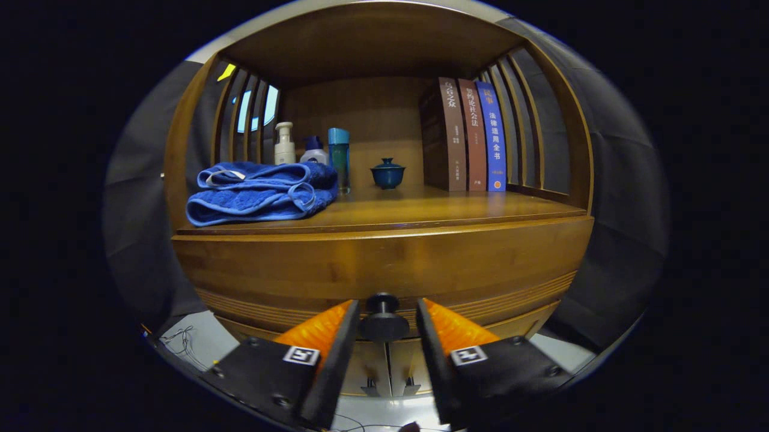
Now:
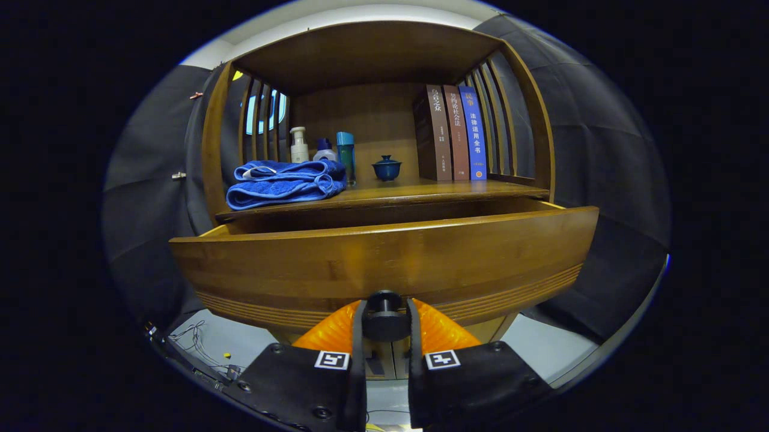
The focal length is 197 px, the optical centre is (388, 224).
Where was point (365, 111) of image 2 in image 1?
[364, 106]
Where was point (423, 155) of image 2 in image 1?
[429, 160]
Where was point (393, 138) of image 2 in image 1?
[396, 139]
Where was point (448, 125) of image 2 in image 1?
[464, 124]
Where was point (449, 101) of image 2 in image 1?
[464, 96]
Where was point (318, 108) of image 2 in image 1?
[312, 103]
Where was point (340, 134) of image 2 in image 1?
[333, 131]
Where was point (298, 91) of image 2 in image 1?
[290, 84]
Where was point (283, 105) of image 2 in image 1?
[272, 99]
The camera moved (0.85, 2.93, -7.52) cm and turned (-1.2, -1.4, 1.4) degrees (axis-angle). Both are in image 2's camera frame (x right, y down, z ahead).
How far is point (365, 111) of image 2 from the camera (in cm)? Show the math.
Same point in image 1: (364, 106)
Lens distortion: too large to triangulate
Depth ≈ 47.9 cm
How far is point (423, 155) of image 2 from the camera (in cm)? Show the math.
Same point in image 1: (429, 160)
Lens distortion: too large to triangulate
Depth ≈ 47.0 cm
